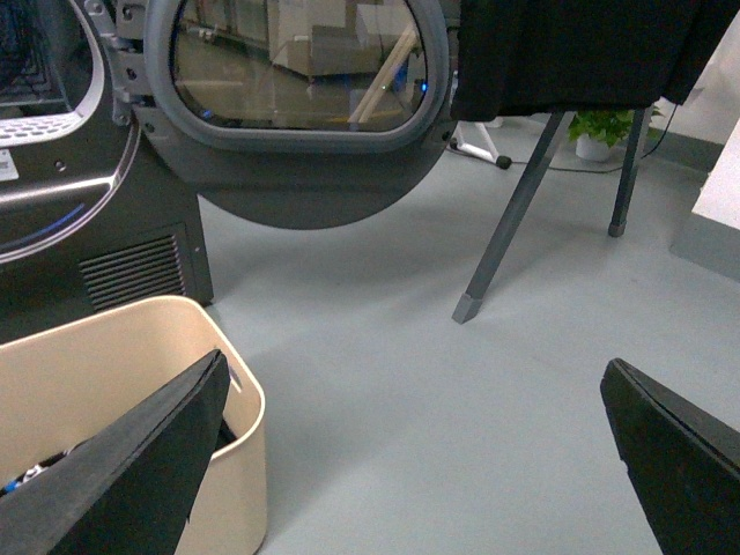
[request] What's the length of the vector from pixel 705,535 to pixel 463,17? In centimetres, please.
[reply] around 74.5 cm
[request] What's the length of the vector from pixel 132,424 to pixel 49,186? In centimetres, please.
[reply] around 79.2 cm
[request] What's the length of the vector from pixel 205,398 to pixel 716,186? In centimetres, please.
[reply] around 156.0 cm
